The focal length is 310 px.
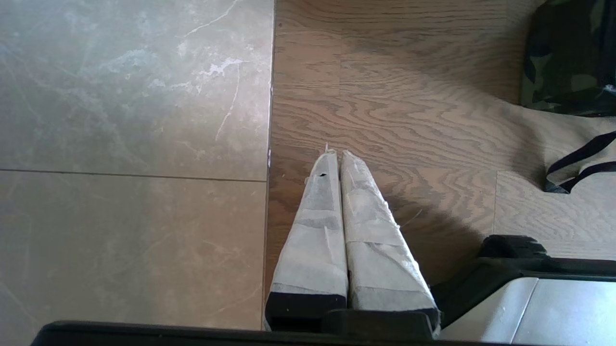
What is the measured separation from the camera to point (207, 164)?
60.4cm

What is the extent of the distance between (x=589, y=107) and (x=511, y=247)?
255mm

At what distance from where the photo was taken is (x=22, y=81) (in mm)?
617

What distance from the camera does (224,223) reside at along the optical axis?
1.985 ft

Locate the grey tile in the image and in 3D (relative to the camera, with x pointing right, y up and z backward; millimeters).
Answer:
(135, 119), at (-345, 116, -606)

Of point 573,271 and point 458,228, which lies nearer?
point 573,271

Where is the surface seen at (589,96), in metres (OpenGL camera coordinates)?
(0.417, 0.122, -0.460)

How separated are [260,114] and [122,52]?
301mm

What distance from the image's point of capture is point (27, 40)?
2.012ft

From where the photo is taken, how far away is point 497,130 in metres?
0.59

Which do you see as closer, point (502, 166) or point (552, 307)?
point (552, 307)

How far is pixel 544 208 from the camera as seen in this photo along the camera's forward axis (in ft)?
1.96

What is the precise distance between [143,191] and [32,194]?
0.24 m

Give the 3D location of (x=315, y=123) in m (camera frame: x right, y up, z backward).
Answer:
(0.011, 0.107, -0.604)

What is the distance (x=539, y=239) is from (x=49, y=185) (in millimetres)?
983

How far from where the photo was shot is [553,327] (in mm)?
352

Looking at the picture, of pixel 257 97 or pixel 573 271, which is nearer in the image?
pixel 573 271

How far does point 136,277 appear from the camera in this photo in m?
0.62
